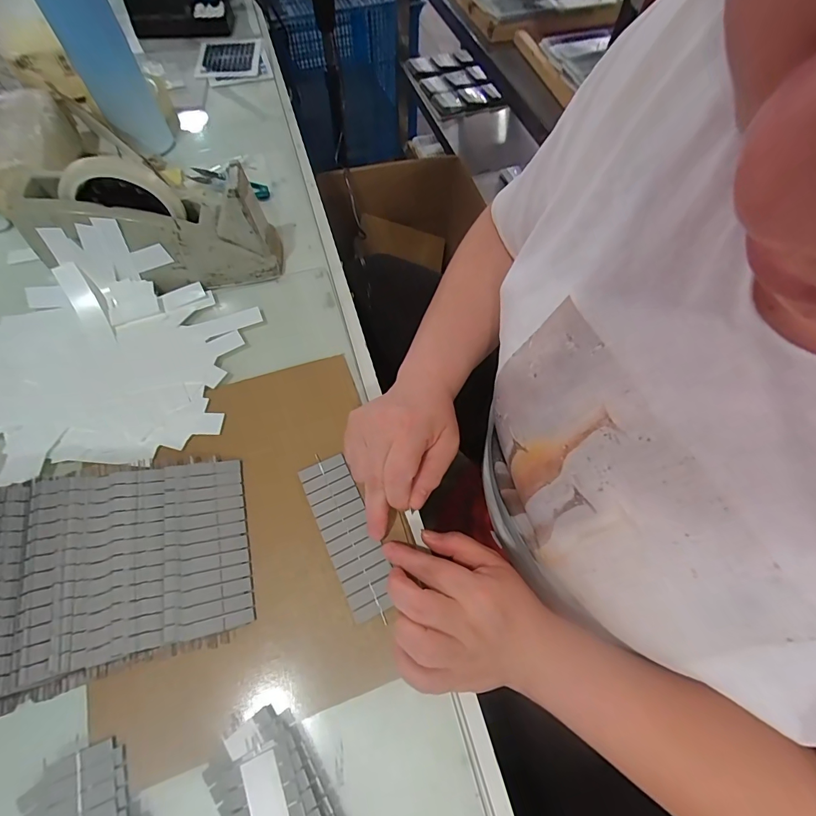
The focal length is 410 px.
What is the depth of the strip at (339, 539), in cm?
32.8
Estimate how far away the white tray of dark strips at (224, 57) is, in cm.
66.1
